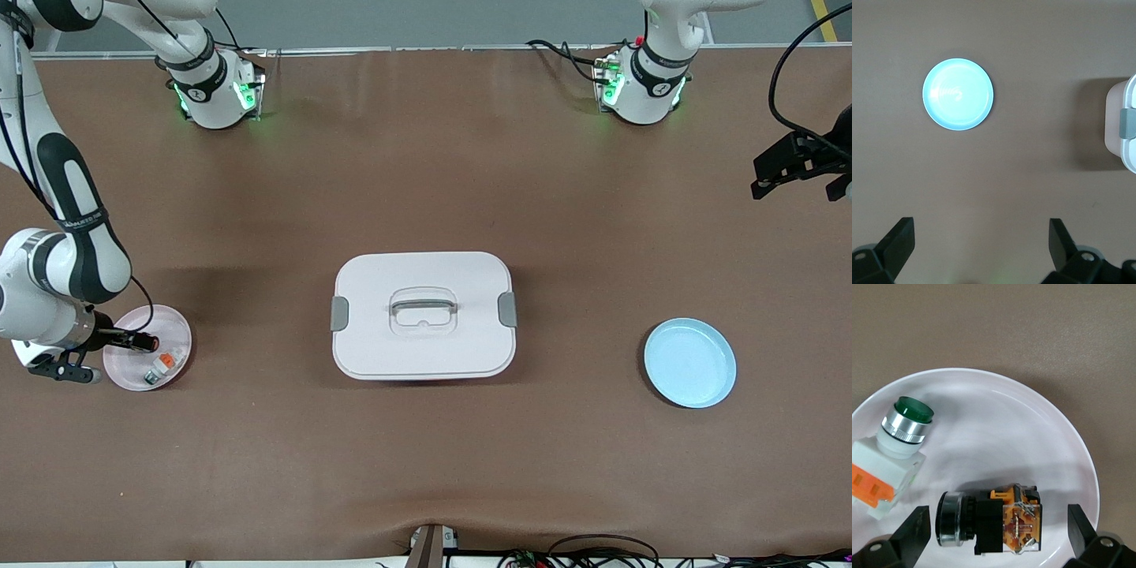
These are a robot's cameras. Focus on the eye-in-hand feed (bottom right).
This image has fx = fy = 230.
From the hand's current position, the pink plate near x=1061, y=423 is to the right.
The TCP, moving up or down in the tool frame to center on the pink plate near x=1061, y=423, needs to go 6 cm up.
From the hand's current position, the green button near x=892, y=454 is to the left.
